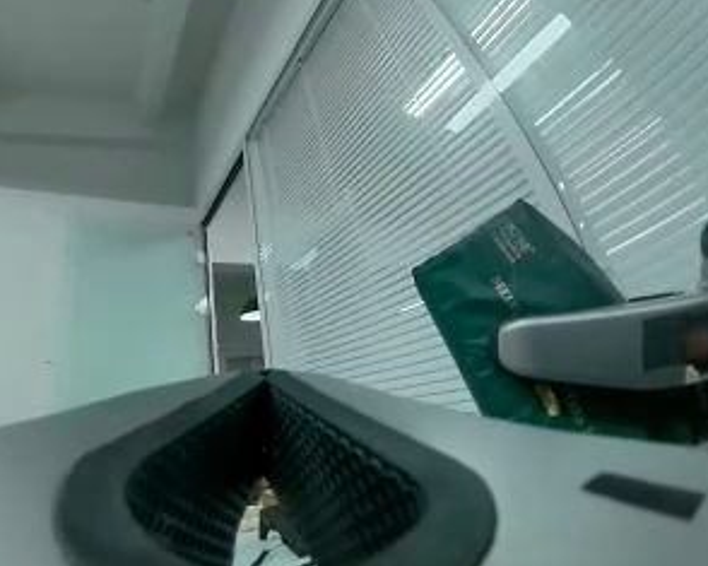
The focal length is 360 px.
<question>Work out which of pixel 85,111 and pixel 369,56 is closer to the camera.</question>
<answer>Pixel 369,56</answer>
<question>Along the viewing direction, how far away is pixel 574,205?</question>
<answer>About 0.53 m</answer>
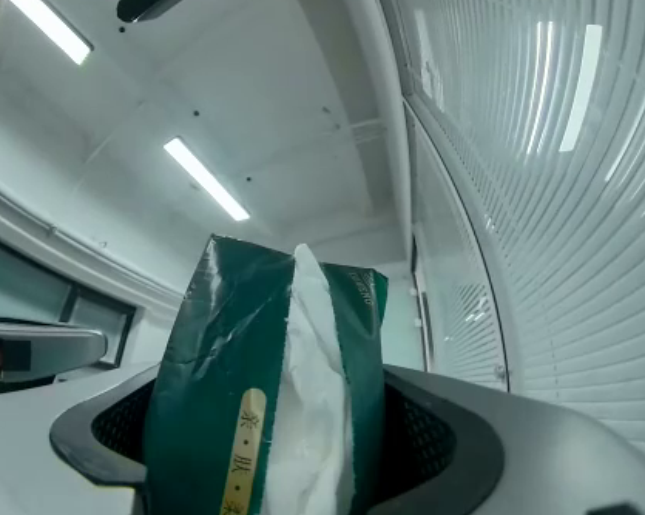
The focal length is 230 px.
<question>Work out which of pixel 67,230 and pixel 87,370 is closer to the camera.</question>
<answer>Pixel 67,230</answer>
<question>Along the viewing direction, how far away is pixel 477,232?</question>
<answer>About 0.63 m</answer>
